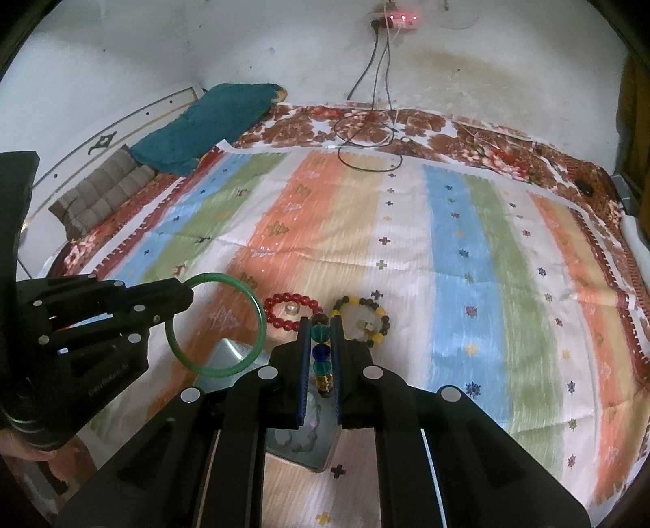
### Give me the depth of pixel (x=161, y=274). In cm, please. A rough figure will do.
38 centimeters

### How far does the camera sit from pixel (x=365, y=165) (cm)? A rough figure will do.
59 centimeters

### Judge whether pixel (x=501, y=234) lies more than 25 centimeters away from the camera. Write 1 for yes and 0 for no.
1

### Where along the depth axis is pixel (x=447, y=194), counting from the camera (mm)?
499 millimeters

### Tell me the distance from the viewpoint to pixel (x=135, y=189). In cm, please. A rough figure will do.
61 centimeters

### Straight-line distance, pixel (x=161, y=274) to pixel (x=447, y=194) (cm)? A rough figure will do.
61 centimeters

